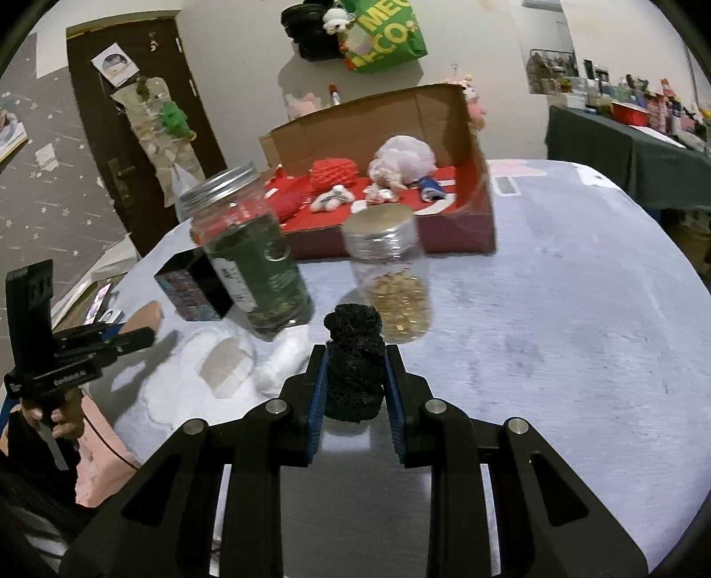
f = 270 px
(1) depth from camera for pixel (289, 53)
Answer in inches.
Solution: 38.6 in
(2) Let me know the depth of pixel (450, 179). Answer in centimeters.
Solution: 35.8 cm
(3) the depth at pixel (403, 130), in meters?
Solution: 0.387 m
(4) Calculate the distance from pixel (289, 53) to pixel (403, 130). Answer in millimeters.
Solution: 1148 mm
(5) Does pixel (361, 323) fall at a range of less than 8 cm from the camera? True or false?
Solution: false
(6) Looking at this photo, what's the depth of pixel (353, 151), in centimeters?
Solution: 43.9 cm
